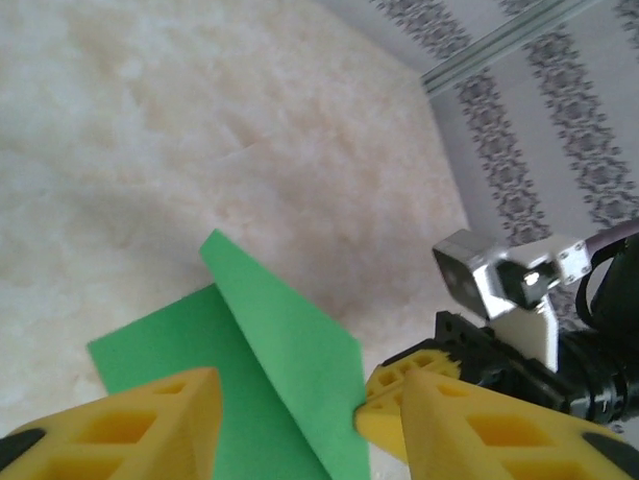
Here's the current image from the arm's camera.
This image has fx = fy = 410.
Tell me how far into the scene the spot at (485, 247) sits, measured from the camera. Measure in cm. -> 21.5 cm
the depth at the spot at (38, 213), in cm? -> 21.5 cm
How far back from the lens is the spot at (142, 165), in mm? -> 273 mm
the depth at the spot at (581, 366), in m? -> 0.234 m
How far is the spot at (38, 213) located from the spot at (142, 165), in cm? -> 7.5 cm
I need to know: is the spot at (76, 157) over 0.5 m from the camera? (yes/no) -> no
